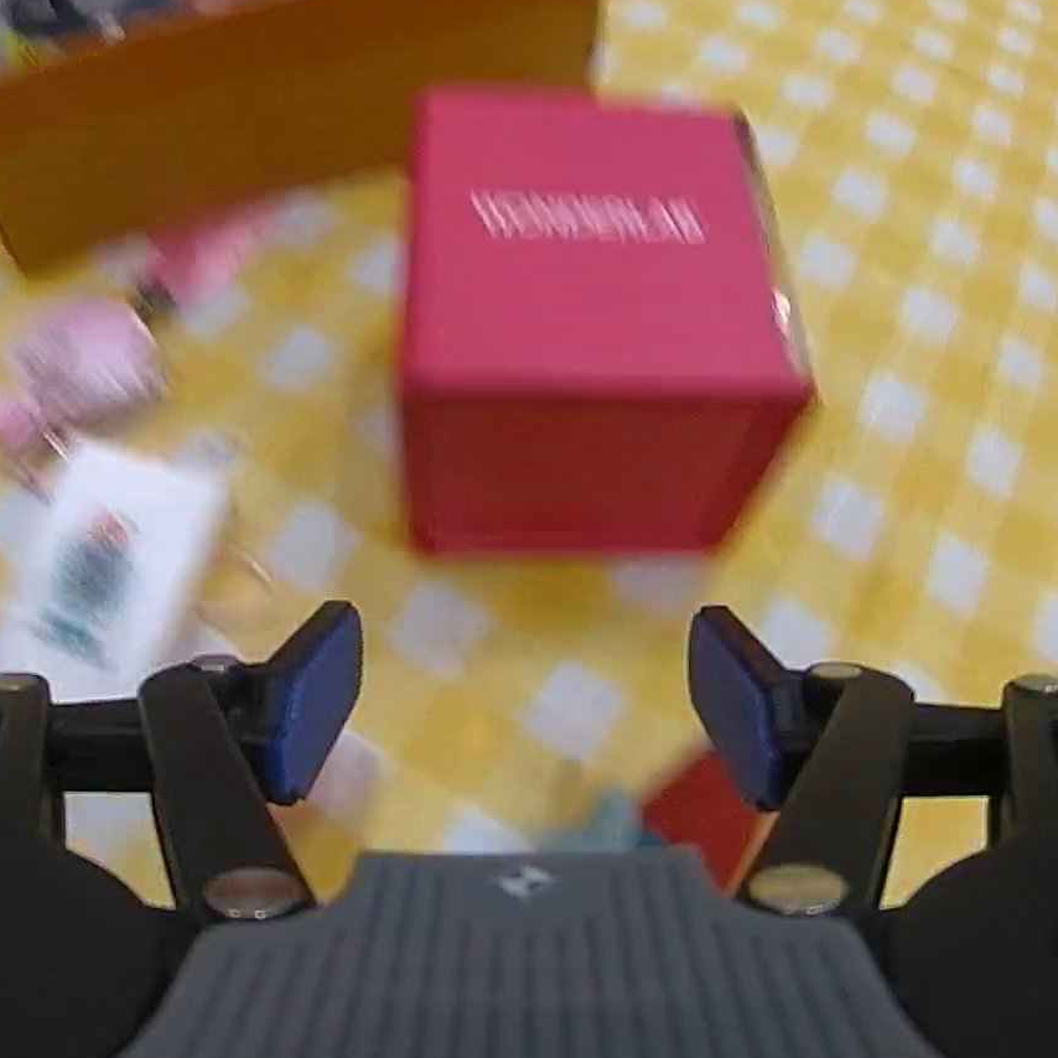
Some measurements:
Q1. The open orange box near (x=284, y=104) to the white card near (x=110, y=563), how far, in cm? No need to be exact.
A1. 20 cm

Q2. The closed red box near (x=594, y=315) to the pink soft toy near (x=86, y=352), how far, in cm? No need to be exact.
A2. 20 cm

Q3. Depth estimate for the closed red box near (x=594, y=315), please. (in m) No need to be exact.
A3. 0.25 m

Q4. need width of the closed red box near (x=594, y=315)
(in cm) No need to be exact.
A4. 11 cm

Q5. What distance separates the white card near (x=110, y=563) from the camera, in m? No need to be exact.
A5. 0.29 m

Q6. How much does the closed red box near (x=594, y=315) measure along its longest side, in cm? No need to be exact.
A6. 15 cm

